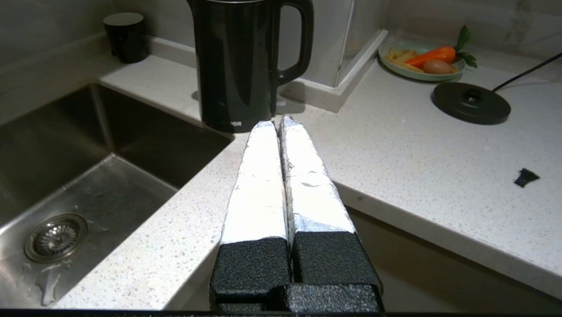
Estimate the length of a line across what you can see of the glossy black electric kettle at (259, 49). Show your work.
Real size ≈ 18.4 cm
Edge pixels: (196, 59), (312, 41)
Apparent size = √((312 − 196)² + (59 − 41)²) = 117 px
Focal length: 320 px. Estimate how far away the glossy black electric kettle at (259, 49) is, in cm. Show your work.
Distance = focal length × real size ÷ apparent size = 320 × 18.4 ÷ 117 = 50.3 cm
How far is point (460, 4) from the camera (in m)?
0.736
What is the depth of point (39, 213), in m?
0.672
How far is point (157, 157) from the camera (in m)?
0.730
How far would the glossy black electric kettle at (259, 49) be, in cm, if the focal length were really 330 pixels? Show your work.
Distance = focal length × real size ÷ apparent size = 330 × 18.4 ÷ 117 = 51.9 cm
